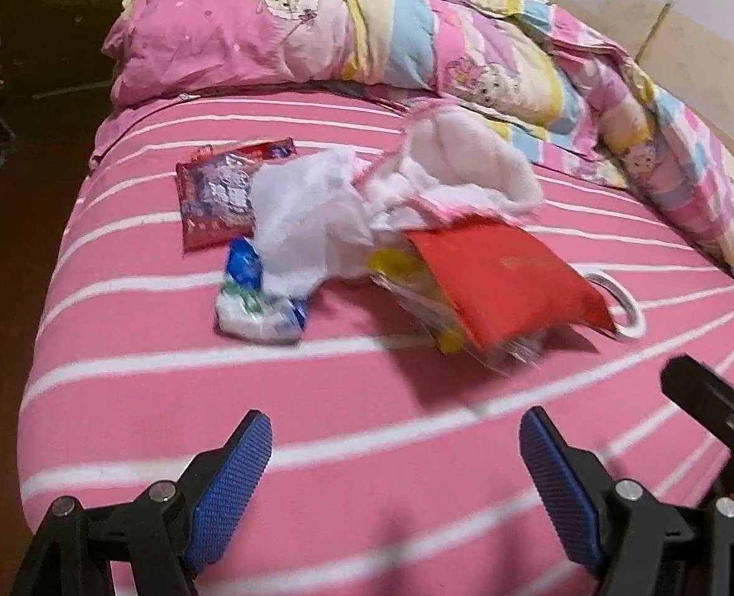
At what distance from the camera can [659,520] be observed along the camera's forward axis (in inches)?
2.15

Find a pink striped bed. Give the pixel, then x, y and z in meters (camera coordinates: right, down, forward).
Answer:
(336, 406), at (-0.017, 0.061, 0.209)

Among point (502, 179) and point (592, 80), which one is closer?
point (502, 179)

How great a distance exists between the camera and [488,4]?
54.3cm

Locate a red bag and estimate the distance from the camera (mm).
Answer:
(507,282), 202 mm

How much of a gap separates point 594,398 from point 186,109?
0.540 metres

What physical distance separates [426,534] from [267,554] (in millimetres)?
83

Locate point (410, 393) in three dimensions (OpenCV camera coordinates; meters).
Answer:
(0.026, 0.058, 0.227)

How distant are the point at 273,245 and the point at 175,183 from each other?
0.158 meters

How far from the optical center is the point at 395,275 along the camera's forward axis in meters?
0.228

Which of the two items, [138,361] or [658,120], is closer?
[138,361]

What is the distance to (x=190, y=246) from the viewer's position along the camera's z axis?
0.255 metres

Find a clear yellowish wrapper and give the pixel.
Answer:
(417,295)

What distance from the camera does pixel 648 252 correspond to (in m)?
0.507

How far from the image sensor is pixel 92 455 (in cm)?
14.9

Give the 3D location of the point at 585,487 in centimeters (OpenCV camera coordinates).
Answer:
(5.1, 4.4, 7.1)

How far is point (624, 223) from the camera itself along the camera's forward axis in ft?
1.805

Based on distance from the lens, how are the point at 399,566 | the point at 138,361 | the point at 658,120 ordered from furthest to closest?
the point at 658,120, the point at 138,361, the point at 399,566

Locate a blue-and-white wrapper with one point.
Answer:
(256,301)

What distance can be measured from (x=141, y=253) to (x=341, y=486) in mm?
210

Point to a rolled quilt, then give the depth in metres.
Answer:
(398, 47), 0.471 metres

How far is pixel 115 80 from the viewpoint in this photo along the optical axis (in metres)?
0.423

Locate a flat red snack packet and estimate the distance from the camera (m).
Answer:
[219,189], 0.285 m
